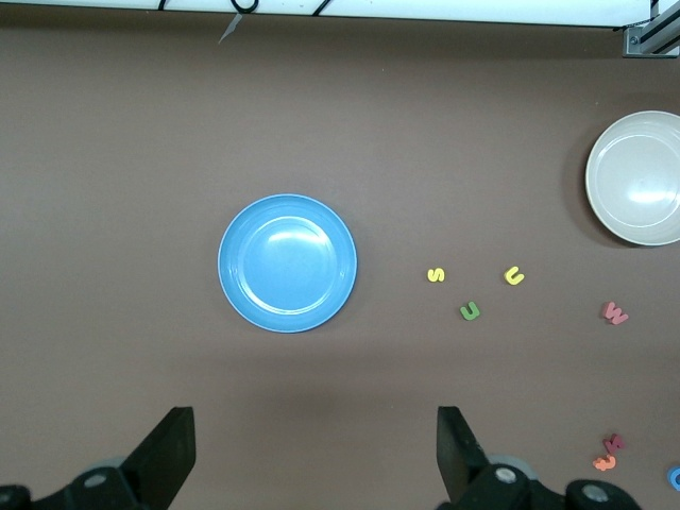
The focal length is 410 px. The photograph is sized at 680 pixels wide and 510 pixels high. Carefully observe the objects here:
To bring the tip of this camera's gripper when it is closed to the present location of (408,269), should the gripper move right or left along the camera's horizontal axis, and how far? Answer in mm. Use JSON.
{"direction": "right", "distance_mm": 107}

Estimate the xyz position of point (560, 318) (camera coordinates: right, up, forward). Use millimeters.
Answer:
(327, -88, 617)

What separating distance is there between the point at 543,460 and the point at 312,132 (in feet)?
1.978

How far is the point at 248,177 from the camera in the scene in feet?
1.998

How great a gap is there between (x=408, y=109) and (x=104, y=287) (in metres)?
0.522

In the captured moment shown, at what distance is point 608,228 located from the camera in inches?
23.58

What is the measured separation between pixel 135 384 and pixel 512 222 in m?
0.611

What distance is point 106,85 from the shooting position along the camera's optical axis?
0.605 metres

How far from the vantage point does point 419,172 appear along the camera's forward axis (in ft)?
2.014

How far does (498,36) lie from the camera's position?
0.616 meters

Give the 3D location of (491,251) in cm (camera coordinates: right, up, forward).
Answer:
(22.2, 1.3, 61.6)

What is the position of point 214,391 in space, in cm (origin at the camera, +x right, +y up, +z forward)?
(-19.1, -19.5, 60.8)

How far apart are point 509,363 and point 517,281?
0.125 metres

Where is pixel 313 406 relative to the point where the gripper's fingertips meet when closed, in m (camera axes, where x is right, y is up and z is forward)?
(-0.033, -0.156, 0.446)

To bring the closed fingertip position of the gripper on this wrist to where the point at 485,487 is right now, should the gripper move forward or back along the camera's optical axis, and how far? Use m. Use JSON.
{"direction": "back", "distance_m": 0.064}

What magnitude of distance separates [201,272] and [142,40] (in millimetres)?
355

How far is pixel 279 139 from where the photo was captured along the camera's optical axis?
2.001 feet

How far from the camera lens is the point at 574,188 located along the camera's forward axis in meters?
0.618

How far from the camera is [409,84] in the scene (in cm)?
61.3

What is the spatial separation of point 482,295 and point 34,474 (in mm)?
714

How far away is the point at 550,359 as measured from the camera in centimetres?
61.7

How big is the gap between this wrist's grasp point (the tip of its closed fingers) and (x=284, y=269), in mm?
448
